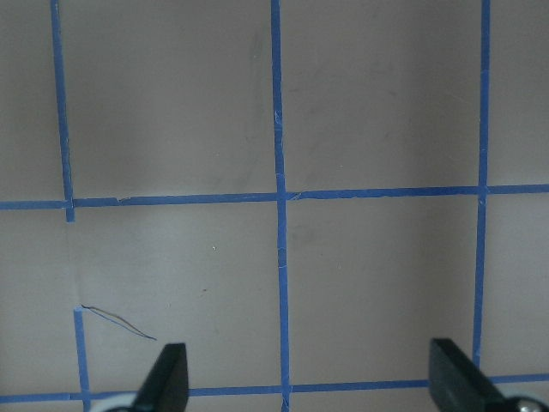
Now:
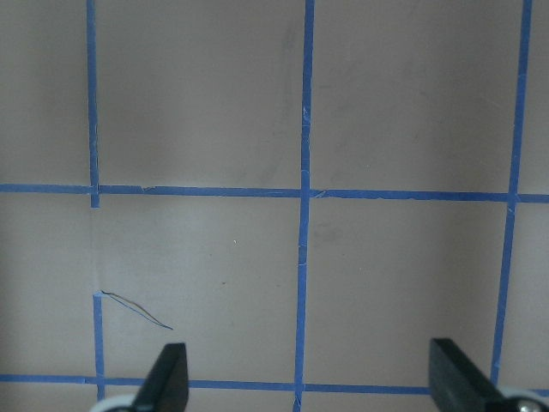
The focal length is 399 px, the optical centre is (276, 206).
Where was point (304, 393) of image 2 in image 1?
[291, 394]
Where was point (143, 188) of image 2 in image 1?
[119, 199]
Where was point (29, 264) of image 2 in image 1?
[6, 283]
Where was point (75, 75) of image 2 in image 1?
[43, 90]
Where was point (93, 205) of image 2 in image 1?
[68, 219]
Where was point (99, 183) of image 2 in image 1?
[73, 197]
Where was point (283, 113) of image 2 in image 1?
[255, 118]
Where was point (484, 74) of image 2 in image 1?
[448, 71]
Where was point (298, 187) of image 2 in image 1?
[274, 191]
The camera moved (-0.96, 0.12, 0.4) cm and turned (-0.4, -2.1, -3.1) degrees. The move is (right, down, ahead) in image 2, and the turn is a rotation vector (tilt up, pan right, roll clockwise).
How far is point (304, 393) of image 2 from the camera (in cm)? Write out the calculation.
Match in image 1: (291, 394)
Lens distortion: small
Corrected for the turn = (291, 394) rotated by (0.4, 2.1, 3.1) degrees = (295, 392)
Disparity in x = 295 - 304 = -9 px, too small to triangulate
Depth ≈ 49.4 cm
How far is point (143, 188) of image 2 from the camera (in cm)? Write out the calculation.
Match in image 1: (119, 199)
Lens distortion: small
Corrected for the turn = (119, 199) rotated by (0.4, 2.1, 3.1) degrees = (136, 188)
Disparity in x = 136 - 143 = -7 px, too small to triangulate
Depth ≈ 46.7 cm
